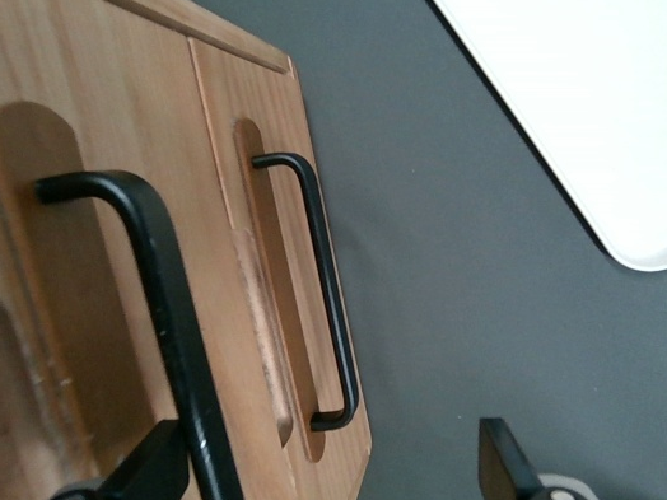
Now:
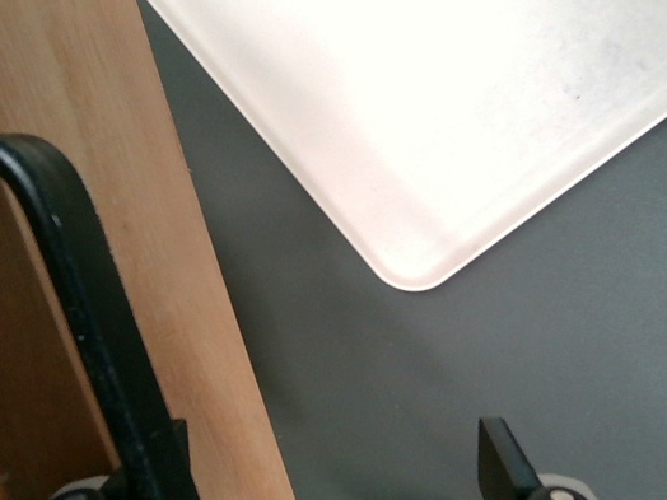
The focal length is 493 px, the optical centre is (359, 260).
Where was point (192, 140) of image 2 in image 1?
[425, 107]
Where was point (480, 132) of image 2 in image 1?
out of view
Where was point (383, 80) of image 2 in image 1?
[649, 60]
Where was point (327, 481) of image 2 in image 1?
hidden
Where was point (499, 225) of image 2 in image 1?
out of view
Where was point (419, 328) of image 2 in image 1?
[640, 310]
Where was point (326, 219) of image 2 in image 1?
[560, 195]
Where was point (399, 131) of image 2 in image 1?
[655, 112]
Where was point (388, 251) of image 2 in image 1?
[623, 231]
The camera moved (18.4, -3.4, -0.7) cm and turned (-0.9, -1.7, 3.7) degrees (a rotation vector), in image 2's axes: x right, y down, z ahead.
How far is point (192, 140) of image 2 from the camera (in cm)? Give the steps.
Match in image 1: (425, 107)
Lens distortion: small
Corrected for the turn = (425, 107) rotated by (0.9, 1.7, -3.7) degrees = (430, 93)
Disparity in x = 430 - 192 = 238 px
Pixels from centre = 430 - 359 = 71 px
Depth = (focal length * move right - pixels from centre * move ahead) / disparity = (493 * 18.4 - 71 * (-0.7)) / 238 = (9071.2 - (-49.7)) / 238 = 9120.9 / 238 = 38.3 cm
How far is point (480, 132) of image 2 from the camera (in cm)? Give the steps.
Match in image 1: out of view, so can't triangulate
Depth by eye: about 33.0 cm
